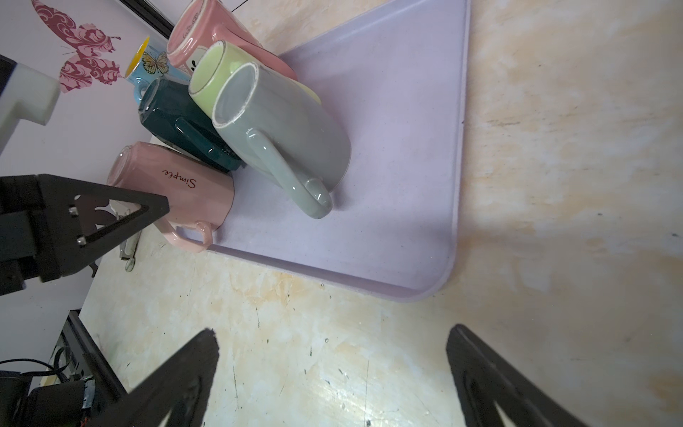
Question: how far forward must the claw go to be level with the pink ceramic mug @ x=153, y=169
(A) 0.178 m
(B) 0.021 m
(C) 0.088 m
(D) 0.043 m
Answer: A

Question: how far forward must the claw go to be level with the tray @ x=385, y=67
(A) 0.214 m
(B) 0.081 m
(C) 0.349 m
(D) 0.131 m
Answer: A

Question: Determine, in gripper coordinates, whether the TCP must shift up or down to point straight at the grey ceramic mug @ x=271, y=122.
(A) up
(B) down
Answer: A

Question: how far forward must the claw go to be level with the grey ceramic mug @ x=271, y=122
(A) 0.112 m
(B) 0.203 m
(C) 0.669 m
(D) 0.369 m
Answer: A

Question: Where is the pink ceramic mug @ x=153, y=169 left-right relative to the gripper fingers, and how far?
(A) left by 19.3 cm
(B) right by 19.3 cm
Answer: A

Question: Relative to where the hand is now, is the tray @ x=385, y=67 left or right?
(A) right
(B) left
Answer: A

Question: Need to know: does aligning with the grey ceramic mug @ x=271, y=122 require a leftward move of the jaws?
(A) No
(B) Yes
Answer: B

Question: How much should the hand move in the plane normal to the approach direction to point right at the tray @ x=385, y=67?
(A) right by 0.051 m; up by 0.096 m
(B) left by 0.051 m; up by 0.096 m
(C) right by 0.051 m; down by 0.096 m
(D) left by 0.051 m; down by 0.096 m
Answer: A

